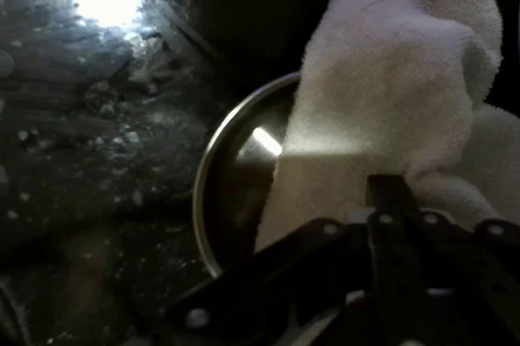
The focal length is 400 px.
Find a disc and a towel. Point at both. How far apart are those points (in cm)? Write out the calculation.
Disc: pixel (233, 194), depth ≈ 18.7 cm
Towel: pixel (374, 97), depth ≈ 15.7 cm
Gap across the image ≈ 7.4 cm
Depth gap = 18.7 − 15.7 = 3.0 cm
Straight-line distance = √(gap across the image² + depth gap²) = √(7.4² + 3.0²) = 8.0 cm
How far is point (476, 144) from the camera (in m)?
0.169
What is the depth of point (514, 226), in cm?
12.1
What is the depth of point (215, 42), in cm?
18.0
